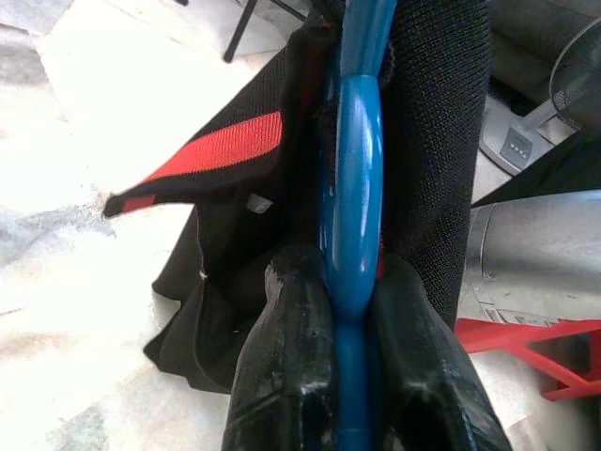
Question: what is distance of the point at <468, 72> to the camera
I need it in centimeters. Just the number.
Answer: 8.1

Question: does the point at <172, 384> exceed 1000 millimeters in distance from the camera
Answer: no

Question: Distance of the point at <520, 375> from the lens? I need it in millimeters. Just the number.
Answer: 1035

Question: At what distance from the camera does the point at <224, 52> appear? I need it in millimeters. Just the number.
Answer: 1019

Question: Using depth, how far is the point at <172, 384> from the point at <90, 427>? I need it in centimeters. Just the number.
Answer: 13.3

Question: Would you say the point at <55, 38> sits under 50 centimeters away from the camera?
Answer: no

